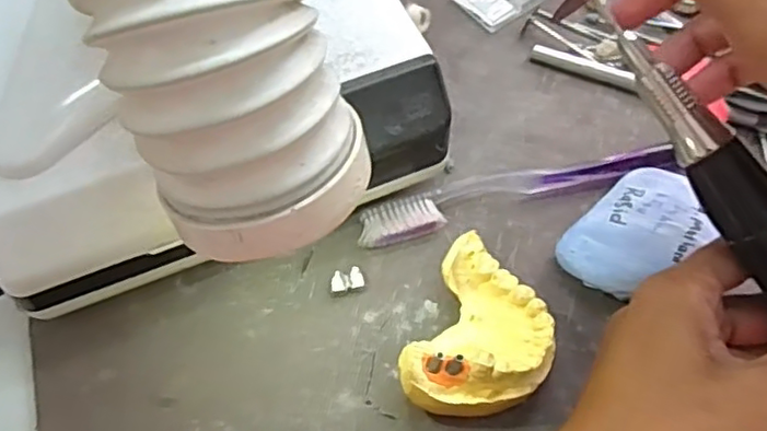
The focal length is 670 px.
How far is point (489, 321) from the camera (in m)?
0.262
